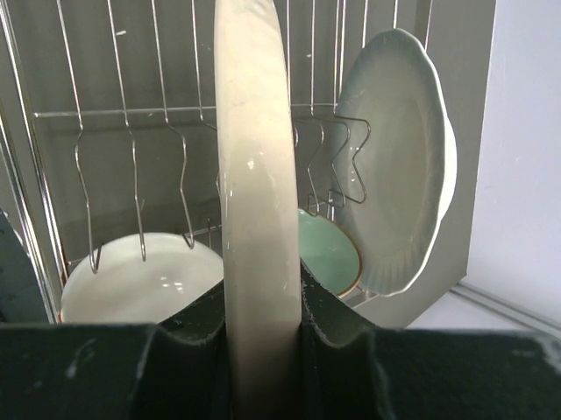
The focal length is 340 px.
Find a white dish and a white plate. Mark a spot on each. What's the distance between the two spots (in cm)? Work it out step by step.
White dish: pixel (256, 149), depth: about 7.5 cm
White plate: pixel (406, 164), depth: about 26.4 cm
Difference in the image plane: about 10.5 cm
Depth difference = 26.4 - 7.5 = 18.9 cm
Distance = sqrt(difference in the image plane^2 + depth difference^2) = sqrt(10.5^2 + 18.9^2) = 21.6 cm
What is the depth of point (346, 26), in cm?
38.0
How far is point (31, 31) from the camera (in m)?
0.23
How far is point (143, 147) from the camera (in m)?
0.29
